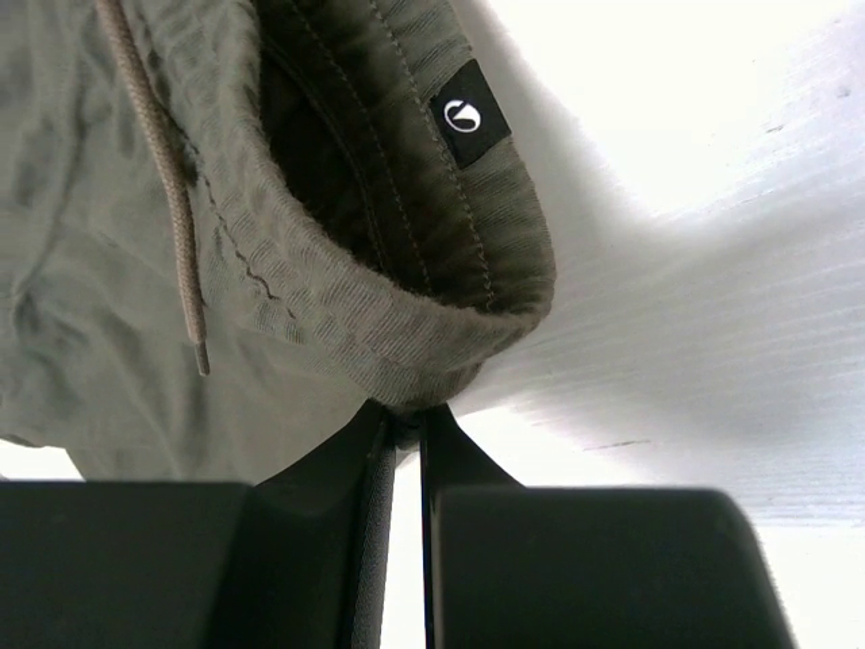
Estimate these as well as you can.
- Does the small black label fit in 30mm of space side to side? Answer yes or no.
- yes
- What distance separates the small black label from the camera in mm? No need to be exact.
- 119mm
